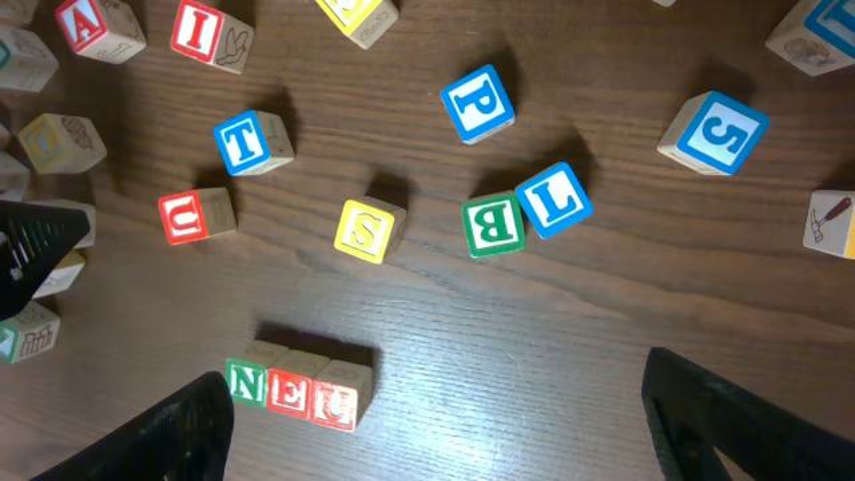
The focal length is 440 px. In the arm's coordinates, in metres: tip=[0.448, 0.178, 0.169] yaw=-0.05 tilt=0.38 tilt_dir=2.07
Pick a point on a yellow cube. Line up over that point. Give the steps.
Yellow cube: at (372, 218)
Spot straight below the gripper: (482, 266)
Gap right in the picture ≈ -0.060 m
Gap up in the picture ≈ 0.030 m
Picture right, in the arm's axes = (cos(yaw), sin(yaw)) = (cos(-0.05), sin(-0.05)) = (0.999, -0.050)
Picture up, in the arm's axes = (-sin(yaw), cos(yaw)) = (0.050, 0.999)
Move = gap right · picture right + gap up · picture up = -0.060 · (0.999, -0.050) + 0.030 · (0.050, 0.999) = (-0.058, 0.033) m
Goal = tip + move = (0.448, 0.178) + (-0.058, 0.033) = (0.390, 0.211) m
Distance to move = √((-0.058)² + 0.033²) = 0.067 m
Lined up before the move (within 0.02 m)? 0.067 ≥ 0.02, so no
